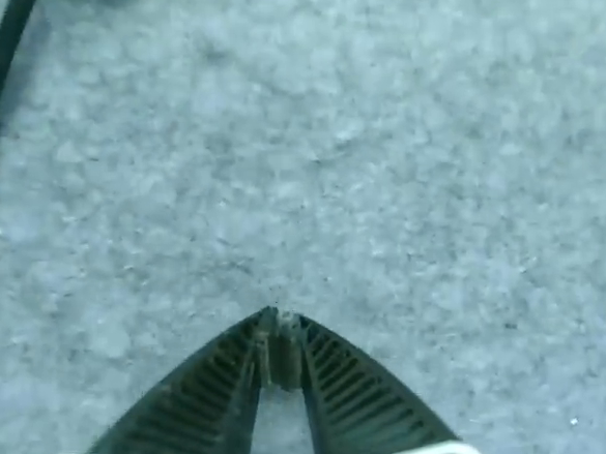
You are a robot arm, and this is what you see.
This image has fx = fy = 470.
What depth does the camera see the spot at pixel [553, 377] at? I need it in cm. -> 12.9 cm
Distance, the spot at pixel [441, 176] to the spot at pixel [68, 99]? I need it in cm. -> 9.6 cm
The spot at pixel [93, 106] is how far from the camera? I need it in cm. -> 11.7 cm
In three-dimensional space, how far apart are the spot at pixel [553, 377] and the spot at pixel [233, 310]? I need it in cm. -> 9.1 cm
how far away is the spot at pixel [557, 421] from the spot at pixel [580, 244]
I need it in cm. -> 5.0 cm
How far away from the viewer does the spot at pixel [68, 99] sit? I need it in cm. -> 11.7 cm
